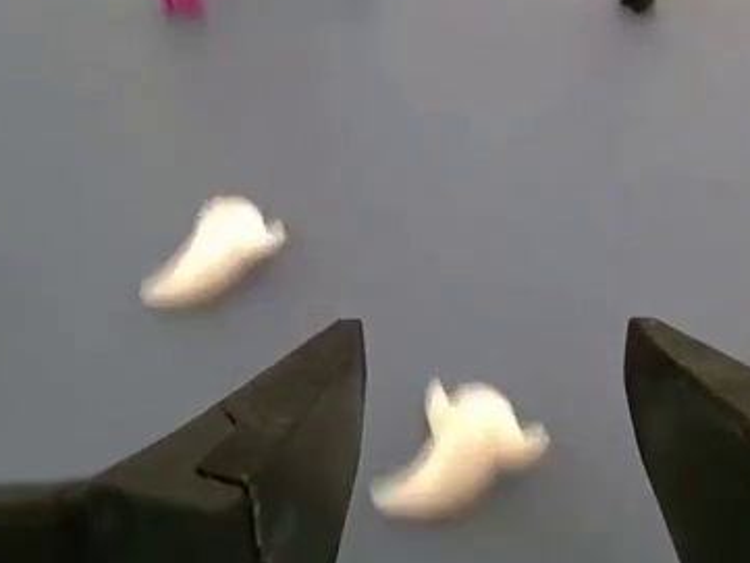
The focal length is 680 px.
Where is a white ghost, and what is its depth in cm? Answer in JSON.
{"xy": [478, 447], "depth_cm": 13.0}
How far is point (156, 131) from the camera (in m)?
0.186
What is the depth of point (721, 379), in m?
0.082
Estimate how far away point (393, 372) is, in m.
0.146
